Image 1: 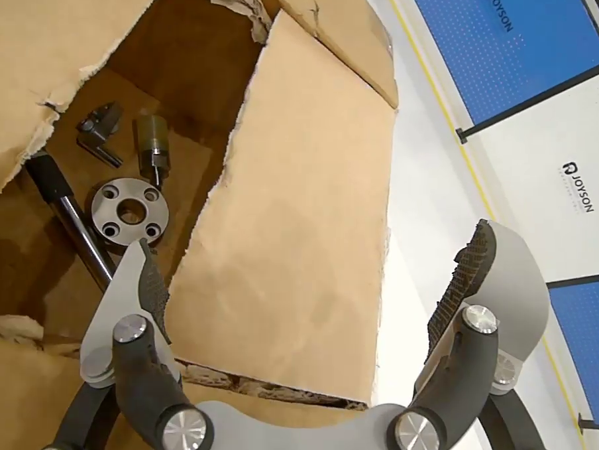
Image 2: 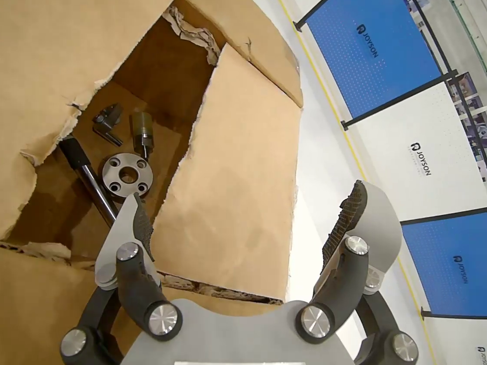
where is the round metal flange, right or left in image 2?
Left.
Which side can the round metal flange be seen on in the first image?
Left.
